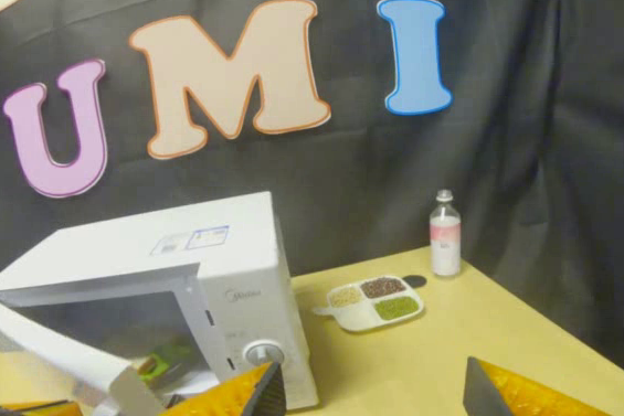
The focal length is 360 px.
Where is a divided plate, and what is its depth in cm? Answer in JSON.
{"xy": [372, 302], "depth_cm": 60.7}
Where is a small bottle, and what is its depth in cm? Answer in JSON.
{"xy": [445, 234], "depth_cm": 64.3}
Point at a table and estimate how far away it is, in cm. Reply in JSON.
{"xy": [432, 368], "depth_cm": 44.7}
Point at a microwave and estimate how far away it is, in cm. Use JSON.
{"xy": [212, 257], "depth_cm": 31.9}
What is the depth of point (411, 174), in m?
0.747
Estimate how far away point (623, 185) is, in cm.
64.7
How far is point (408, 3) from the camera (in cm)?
58.7
